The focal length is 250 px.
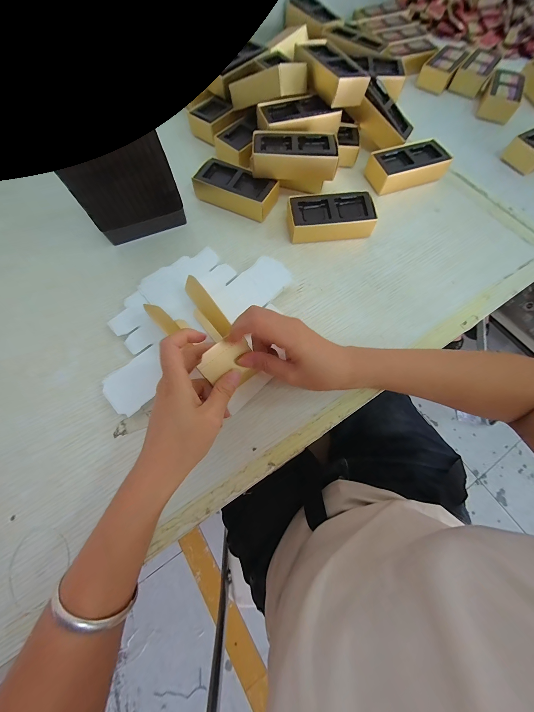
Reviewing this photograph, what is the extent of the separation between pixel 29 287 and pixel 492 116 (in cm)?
82.9

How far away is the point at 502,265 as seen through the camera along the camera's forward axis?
0.347 meters

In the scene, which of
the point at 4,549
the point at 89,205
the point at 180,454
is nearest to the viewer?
the point at 180,454

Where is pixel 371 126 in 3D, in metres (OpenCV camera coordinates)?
(0.166, -0.365, 0.401)

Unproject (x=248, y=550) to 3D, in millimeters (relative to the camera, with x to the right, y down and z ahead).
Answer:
(-30, 322, 419)

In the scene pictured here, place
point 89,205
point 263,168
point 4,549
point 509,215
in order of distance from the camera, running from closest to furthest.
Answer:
point 4,549, point 89,205, point 263,168, point 509,215

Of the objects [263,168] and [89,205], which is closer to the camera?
[89,205]

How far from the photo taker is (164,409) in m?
0.205

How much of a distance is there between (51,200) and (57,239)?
0.245 feet

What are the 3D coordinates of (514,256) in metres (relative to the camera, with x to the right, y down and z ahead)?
(0.344, -0.138, 0.352)

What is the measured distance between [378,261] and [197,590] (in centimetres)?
105.4

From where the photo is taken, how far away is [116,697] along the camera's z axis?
28.28 inches

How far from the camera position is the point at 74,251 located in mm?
359

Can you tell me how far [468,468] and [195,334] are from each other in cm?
115.3

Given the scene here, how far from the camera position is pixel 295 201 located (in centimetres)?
34.8

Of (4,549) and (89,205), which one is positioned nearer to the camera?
(4,549)

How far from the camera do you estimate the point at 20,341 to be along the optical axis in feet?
0.995

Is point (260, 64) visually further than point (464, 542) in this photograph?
Yes

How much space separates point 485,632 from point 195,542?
2.947ft

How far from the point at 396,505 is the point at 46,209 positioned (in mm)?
637

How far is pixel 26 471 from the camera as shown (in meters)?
0.253

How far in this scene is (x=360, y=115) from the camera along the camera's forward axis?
398 millimetres

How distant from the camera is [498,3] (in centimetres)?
58.7
